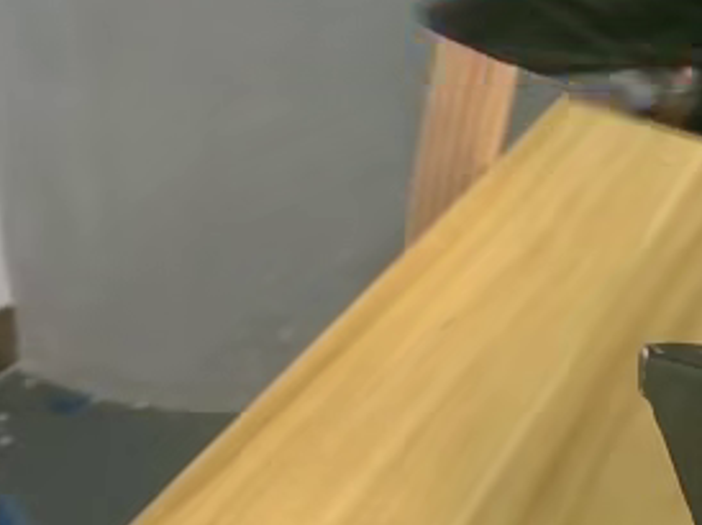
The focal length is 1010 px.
**How far does the camera sit from the spot at column 329, row 492? Answer in a sentence.**
The camera is separated from the spot at column 329, row 492 by 14.2 inches.

**How far does the camera sit from the spot at column 298, row 503? Answer in a sentence.**
The camera is separated from the spot at column 298, row 503 by 14.0 inches.

**How far does the camera sit from the spot at column 628, row 116? Answer in a sentence.**
The camera is separated from the spot at column 628, row 116 by 24.2 inches.

**How far does the camera sit from the spot at column 293, row 518? Answer in a sentence.**
The camera is separated from the spot at column 293, row 518 by 13.8 inches.

**How far does the camera sit from the spot at column 559, row 224? Answer in a sentence.**
The camera is separated from the spot at column 559, row 224 by 19.9 inches.

